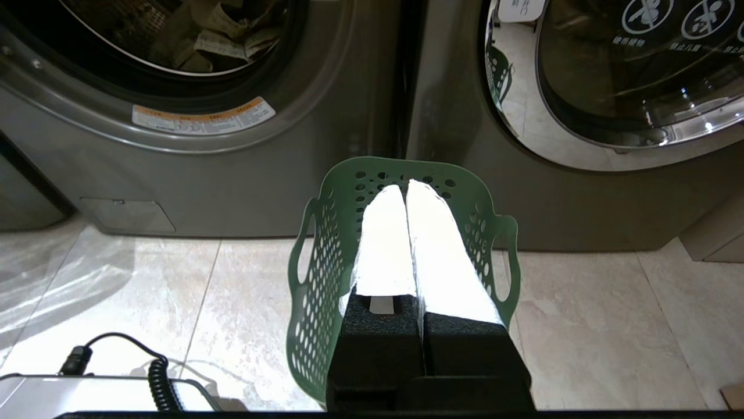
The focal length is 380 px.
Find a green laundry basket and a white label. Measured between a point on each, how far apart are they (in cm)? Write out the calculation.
Green laundry basket: at (360, 175), depth: about 65.0 cm
White label: at (223, 123), depth: about 64.5 cm
Offset in the image plane: about 25.2 cm
Depth offset = 65.0 - 64.5 = 0.5 cm
Distance = sqrt(offset in the image plane^2 + depth offset^2) = sqrt(25.2^2 + 0.5^2) = 25.2 cm
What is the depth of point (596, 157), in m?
0.616
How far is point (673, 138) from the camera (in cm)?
58.6
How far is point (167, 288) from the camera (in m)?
0.814
